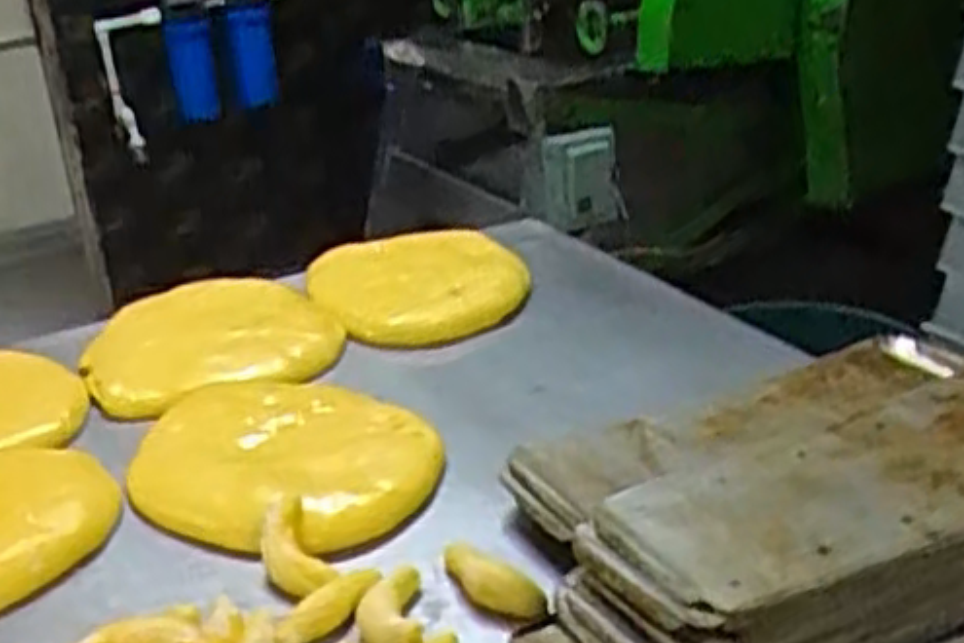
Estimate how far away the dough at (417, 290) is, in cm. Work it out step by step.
Opposite edges: (321, 308), (529, 270)
Actual size ≈ 30.3 cm
Apparent size = √((529 - 321)² + (308 - 270)²) = 211 px
Focal length ≈ 1190 px
Distance from the camera = focal length · actual size / apparent size = 1190 · 30.3 / 211 = 170.9 cm
